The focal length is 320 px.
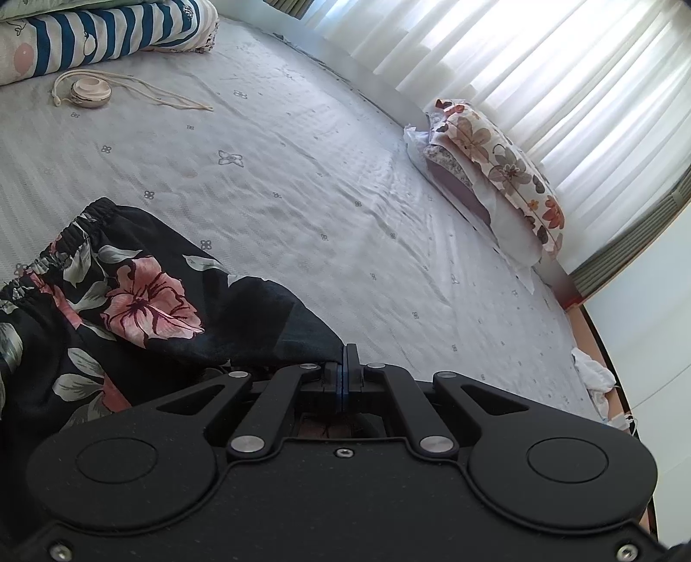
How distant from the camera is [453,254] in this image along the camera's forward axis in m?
0.751

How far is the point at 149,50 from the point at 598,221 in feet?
6.776

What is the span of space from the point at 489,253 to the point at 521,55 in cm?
99.7

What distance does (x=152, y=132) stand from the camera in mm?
320

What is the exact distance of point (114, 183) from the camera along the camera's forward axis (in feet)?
0.801

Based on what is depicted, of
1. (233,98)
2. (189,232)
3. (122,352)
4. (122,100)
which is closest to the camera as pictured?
(122,352)

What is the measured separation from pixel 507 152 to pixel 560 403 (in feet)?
2.740

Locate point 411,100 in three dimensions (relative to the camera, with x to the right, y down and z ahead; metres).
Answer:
(0.311, -0.794, 1.343)

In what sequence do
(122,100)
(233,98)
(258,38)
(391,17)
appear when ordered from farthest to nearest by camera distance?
1. (391,17)
2. (258,38)
3. (233,98)
4. (122,100)

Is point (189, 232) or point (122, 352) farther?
point (189, 232)

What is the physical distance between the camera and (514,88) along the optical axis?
1.191 meters

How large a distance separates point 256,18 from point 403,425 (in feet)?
5.644

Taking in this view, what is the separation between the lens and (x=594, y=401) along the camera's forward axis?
0.913 metres

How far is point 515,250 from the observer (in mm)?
1136

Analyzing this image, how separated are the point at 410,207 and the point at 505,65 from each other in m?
1.072

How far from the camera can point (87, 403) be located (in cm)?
11.9

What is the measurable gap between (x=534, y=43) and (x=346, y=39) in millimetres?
896

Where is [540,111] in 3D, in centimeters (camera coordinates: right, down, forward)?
(93.4, -75.8, 119.6)

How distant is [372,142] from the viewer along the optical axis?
3.008 feet

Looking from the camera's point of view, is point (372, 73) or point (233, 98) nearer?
point (233, 98)

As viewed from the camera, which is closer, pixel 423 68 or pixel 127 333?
pixel 127 333

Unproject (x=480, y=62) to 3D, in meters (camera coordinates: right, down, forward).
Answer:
(0.623, -0.954, 1.167)

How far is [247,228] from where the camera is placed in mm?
334
